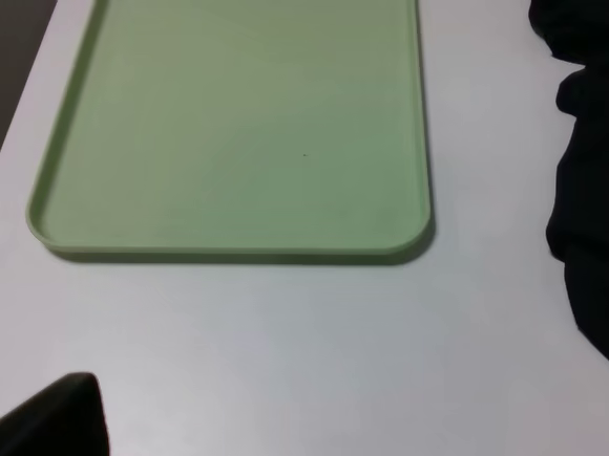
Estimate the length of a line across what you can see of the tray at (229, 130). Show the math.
True span ≈ 25.6 cm
Opposite edges: (54, 131), (423, 131)
Span in the image = 423 − 54 = 369 px
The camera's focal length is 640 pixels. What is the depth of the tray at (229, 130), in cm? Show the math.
Depth = focal length × true span / span in the image = 640 × 25.6 / 369 = 44.4 cm
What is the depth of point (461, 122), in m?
0.46
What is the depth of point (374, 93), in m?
0.47
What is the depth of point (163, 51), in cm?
49.5
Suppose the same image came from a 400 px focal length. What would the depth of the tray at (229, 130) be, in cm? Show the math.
Depth = focal length × true span / span in the image = 400 × 25.6 / 369 = 27.8 cm
